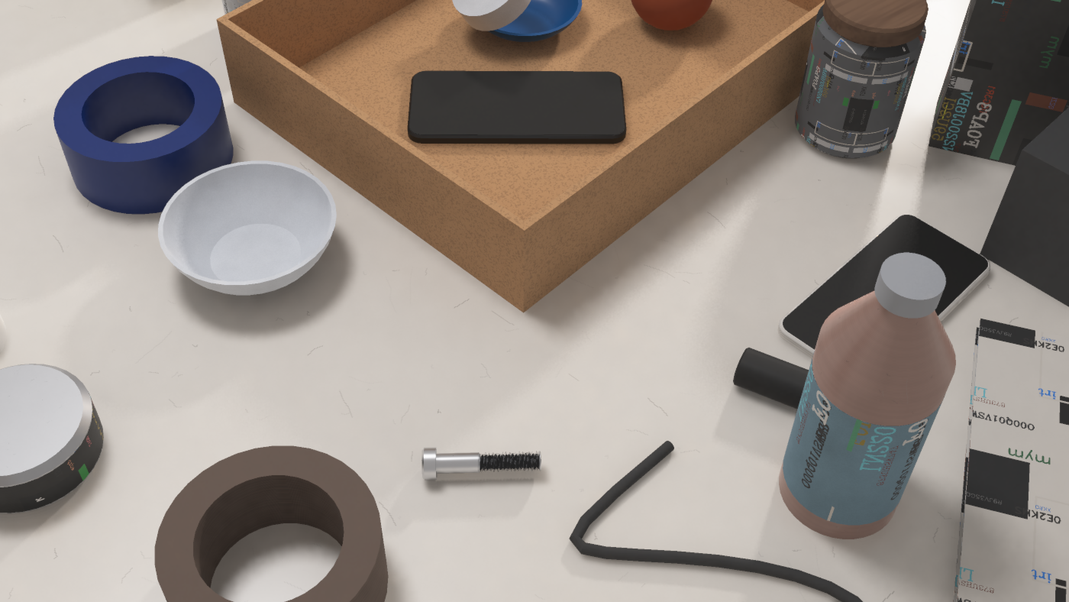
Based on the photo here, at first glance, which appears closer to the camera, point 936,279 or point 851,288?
point 936,279

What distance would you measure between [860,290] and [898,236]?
0.198 feet

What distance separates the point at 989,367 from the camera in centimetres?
76.6

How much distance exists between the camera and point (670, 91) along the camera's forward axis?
949mm

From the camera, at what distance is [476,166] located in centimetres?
89.0

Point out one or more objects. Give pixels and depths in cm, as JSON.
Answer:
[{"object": "bolt", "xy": [474, 462], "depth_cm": 71.0}, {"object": "phone", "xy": [516, 107], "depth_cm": 92.1}]

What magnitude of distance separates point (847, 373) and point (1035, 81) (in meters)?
0.356

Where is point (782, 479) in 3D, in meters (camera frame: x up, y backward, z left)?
(-0.101, -0.710, -0.141)

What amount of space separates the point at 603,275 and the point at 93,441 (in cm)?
33.2

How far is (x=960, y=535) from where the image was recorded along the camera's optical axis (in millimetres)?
698

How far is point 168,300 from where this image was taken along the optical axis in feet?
2.644

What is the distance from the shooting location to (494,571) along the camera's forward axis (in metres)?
0.680

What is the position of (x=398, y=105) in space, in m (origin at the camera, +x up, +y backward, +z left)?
(0.145, -0.933, 0.101)

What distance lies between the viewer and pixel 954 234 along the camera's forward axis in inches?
33.68

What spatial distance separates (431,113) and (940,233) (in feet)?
1.206

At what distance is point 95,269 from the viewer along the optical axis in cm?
82.3

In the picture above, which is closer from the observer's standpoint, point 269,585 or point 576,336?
point 269,585

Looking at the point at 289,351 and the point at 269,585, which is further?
the point at 289,351
